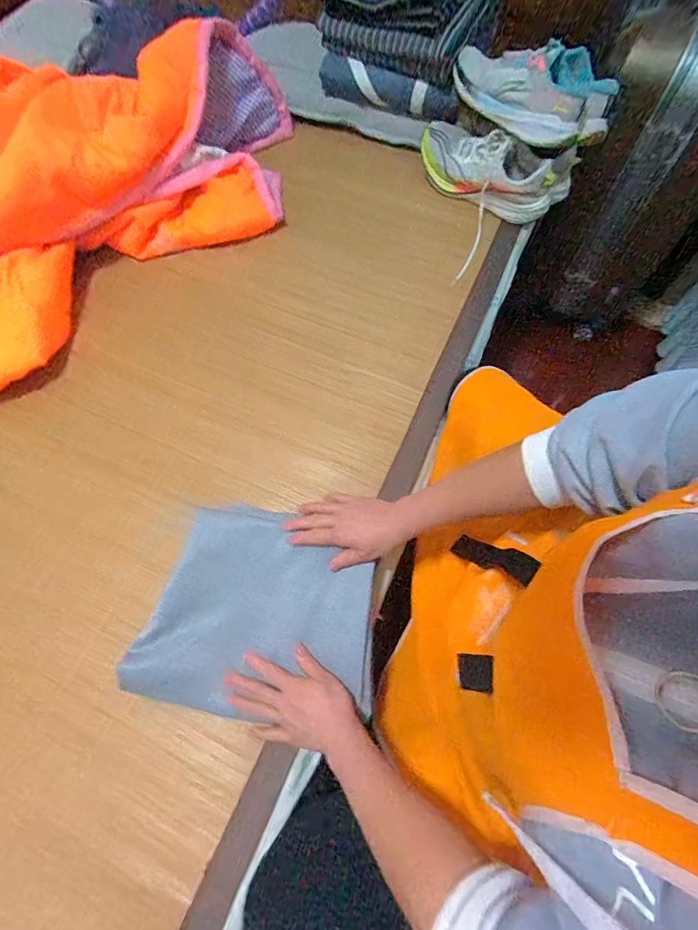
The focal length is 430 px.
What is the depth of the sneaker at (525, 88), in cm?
72.3
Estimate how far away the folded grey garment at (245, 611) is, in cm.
54.8
